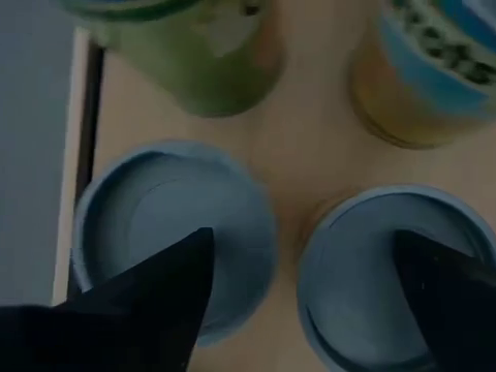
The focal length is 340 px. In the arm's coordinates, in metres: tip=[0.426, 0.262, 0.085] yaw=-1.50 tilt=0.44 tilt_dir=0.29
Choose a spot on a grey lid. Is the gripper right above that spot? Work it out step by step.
Grey lid: pixel (175, 190)
Where the gripper would land: (313, 247)
Offset right in the picture ~ -0.047 m
Offset up in the picture ~ 0.019 m
Picture right, in the arm's axes = (cos(yaw), sin(yaw)) = (cos(-1.50), sin(-1.50)) = (0.071, -0.997)
Picture up, in the arm's axes = (-sin(yaw), cos(yaw)) = (0.997, 0.071)
Move = offset right * picture right + offset up * picture up = -0.047 * (0.071, -0.997) + 0.019 * (0.997, 0.071) = (0.016, 0.048) m
New position = tip + move = (0.426, 0.262) + (0.016, 0.048) = (0.442, 0.310) m
Distance to move = sqrt(0.016**2 + 0.048**2) = 0.051 m
Lined up (within 0.02 m)? 0.051 >= 0.02, so no
